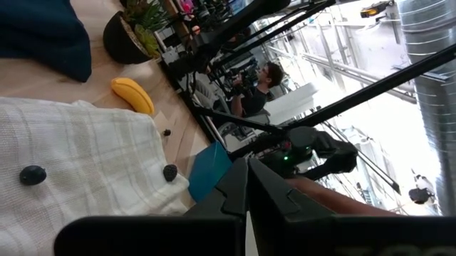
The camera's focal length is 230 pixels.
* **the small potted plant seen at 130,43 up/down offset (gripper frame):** 6.3 cm up
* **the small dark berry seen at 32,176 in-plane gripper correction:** 15.6 cm left, then 3.5 cm down
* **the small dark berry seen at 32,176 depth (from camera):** 16.9 cm
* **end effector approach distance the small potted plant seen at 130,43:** 36.4 cm
